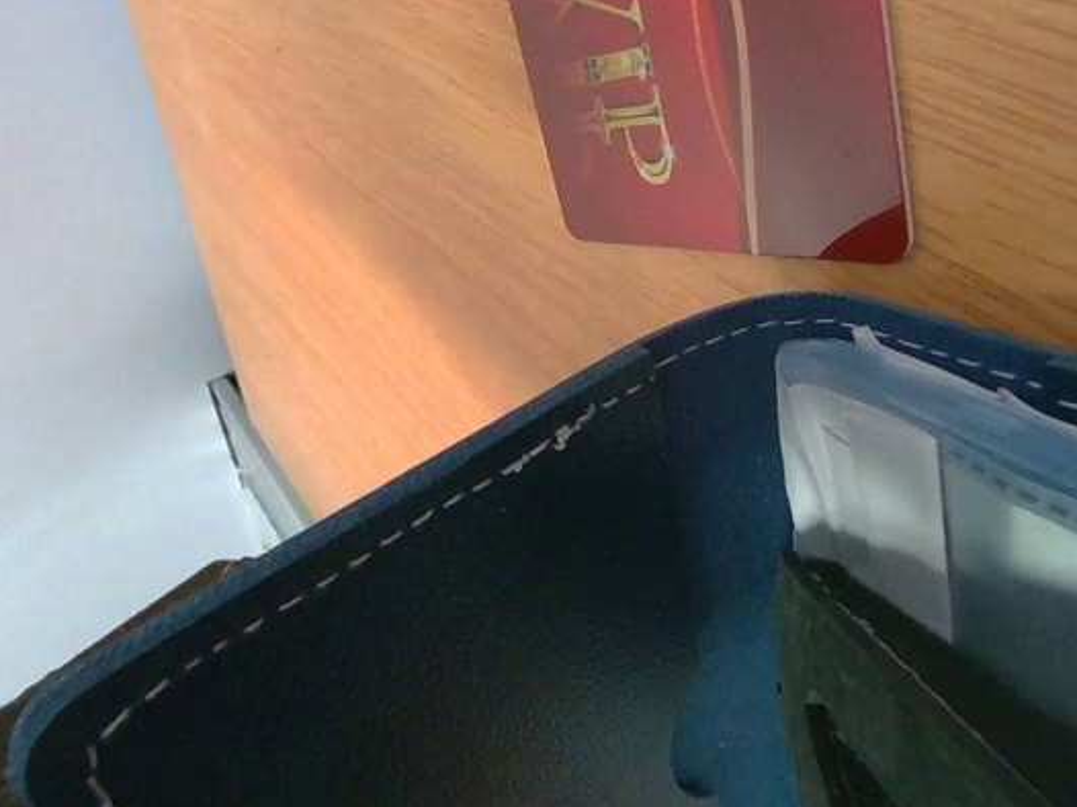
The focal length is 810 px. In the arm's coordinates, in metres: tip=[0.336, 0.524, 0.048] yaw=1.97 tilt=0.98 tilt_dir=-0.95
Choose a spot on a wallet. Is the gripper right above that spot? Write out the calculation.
Wallet: at (533, 627)
Spot straight below the gripper: (721, 481)
Gap right in the image ≈ 0.012 m, after correcting for the viewing angle (in raw pixels, the point is left of the landing spot)
Gap up in the image ≈ 0.015 m, after correcting for the viewing angle (in raw pixels, the point is below the landing spot)
Image right, in the arm's axes = (cos(yaw), sin(yaw)) = (cos(1.97), sin(1.97)) = (-0.389, 0.921)
Image up, in the arm's axes = (-sin(yaw), cos(yaw)) = (-0.921, -0.389)
Move = gap right × image right + gap up × image up = 0.012 × (-0.389, 0.921) + 0.015 × (-0.921, -0.389) = (-0.018, 0.005) m
Goal = tip + move = (0.336, 0.524) + (-0.018, 0.005) = (0.318, 0.529) m
Distance to move = √((-0.018)² + 0.005²) = 0.019 m
Lined up (within 0.02 m)? 0.019 < 0.02, so yes
